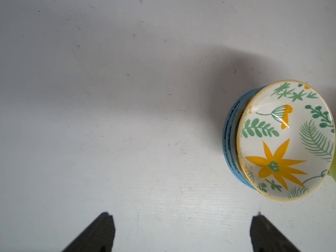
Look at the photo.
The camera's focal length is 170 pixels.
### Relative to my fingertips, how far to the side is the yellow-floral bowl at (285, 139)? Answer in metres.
0.136 m right

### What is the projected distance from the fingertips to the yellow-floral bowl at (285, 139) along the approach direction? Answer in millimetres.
133 mm

